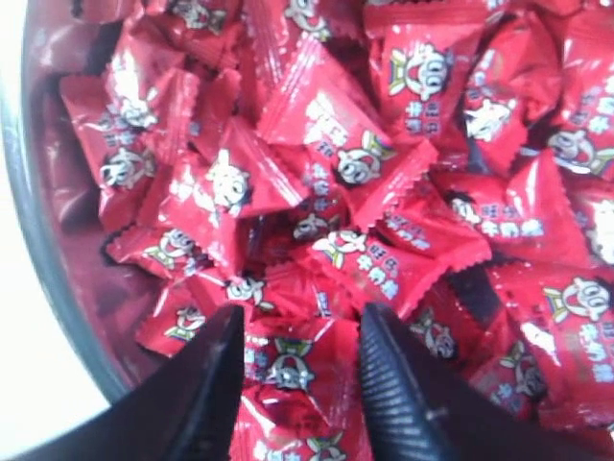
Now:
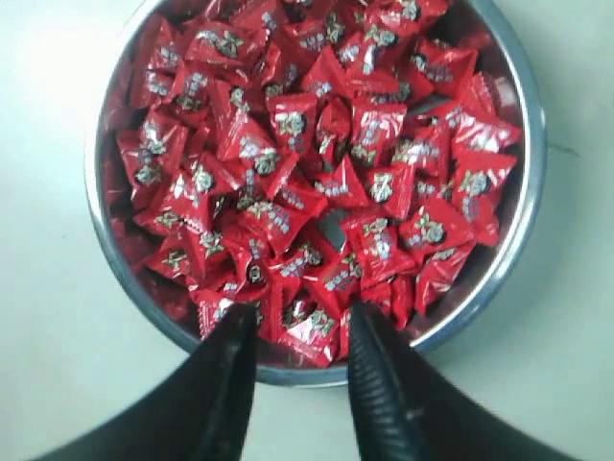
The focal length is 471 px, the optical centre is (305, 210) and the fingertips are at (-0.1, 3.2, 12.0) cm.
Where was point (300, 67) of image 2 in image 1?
out of view
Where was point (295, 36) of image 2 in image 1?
out of view
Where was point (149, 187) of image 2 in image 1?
[132, 189]
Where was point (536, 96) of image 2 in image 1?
out of view
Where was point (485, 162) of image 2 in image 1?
out of view
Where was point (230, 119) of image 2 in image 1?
[286, 56]
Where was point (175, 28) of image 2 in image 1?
out of view
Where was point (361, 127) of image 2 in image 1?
[585, 88]
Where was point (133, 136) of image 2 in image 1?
[94, 89]
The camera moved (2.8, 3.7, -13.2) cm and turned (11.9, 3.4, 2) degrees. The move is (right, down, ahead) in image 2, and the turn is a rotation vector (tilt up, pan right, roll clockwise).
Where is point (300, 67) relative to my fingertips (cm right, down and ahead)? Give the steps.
In image 1: out of view, so can't triangulate
Depth by eye ≈ 25.6 cm
Right of the camera = (x - centre x) · depth / focal length = (300 - 305) · 25.6 / 471 = -0.3 cm
Down from the camera = (y - centre y) · depth / focal length = (67 - 210) · 25.6 / 471 = -7.8 cm
Offset = (right, down, depth) - fingertips = (-0.3, -7.8, 25.6) - (-0.1, 3.2, 12.0) = (-0.2, -11.0, 13.6) cm
Between the fingers? no
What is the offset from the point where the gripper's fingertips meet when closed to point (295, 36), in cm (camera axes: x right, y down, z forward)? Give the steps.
In image 1: out of view, so can't triangulate
Depth by eye ≈ 25.3 cm
Right of the camera = (x - centre x) · depth / focal length = (295 - 305) · 25.3 / 471 = -0.5 cm
Down from the camera = (y - centre y) · depth / focal length = (36 - 210) · 25.3 / 471 = -9.3 cm
Offset = (right, down, depth) - fingertips = (-0.5, -9.3, 25.3) - (-0.1, 3.2, 12.0) = (-0.4, -12.5, 13.3) cm
Between the fingers? no
